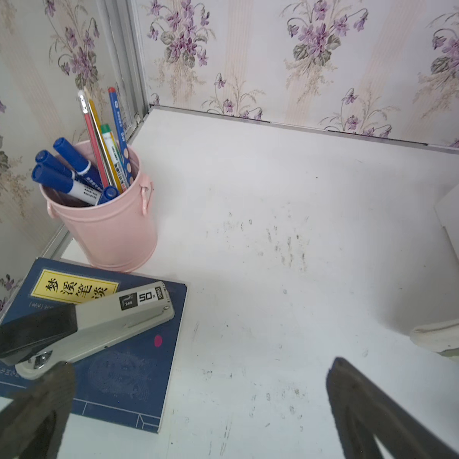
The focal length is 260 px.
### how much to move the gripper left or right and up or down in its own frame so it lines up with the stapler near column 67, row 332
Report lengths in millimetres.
Left 112 mm, then down 82 mm.

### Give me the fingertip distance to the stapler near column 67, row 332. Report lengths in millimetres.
167 mm.

